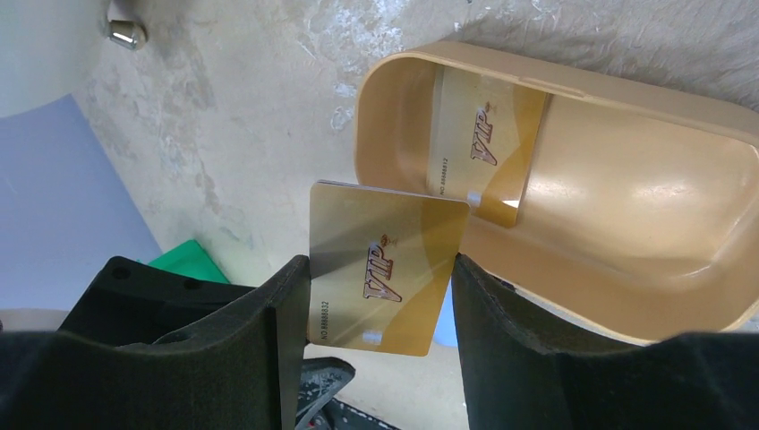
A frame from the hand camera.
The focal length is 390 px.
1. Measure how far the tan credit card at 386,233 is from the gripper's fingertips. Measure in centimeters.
My estimate: 1.8 centimeters.
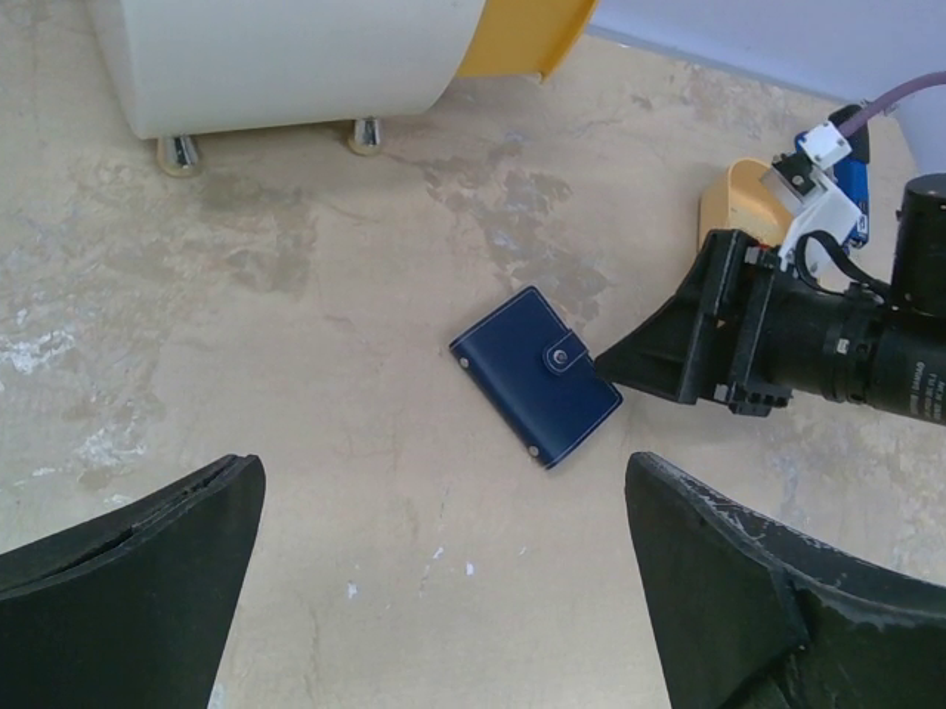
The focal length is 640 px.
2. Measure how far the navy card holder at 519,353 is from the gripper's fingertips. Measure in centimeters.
My estimate: 27.6 centimeters.
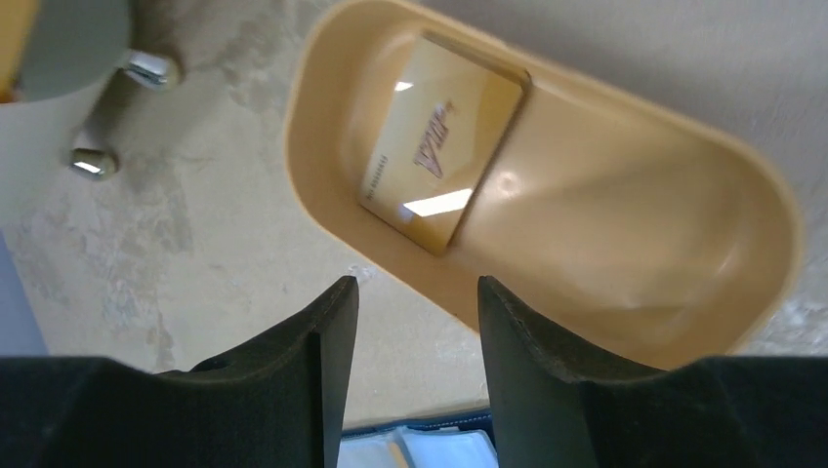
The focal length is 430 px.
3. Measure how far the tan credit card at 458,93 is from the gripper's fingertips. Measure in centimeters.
My estimate: 8.8 centimeters.
